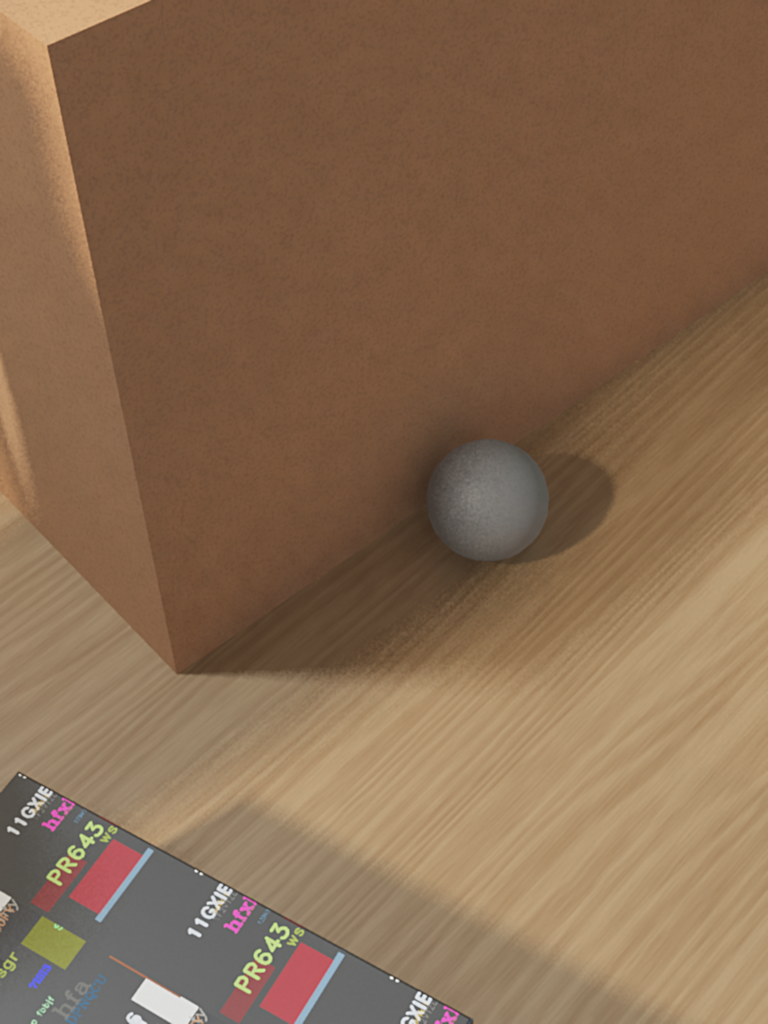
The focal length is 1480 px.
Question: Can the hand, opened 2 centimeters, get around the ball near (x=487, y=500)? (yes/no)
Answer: no

